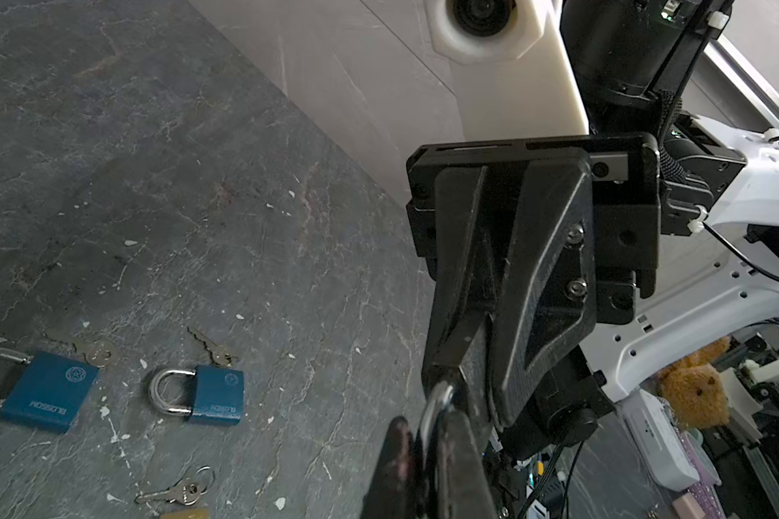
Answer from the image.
Measured left/right from the fingertips, the blue lock @ column 216, row 406 sits 15 centimetres left.
With respect to the gripper tips, the lateral displacement of the key @ column 220, row 357 is 16 centimetres left.
Depth-wise, along the approach, the key @ column 220, row 357 lies in front of the fingers by 20 centimetres.
Projected onto the approach axis, the distance from the fingertips to the blue lock @ column 216, row 406 comes to 16 centimetres.
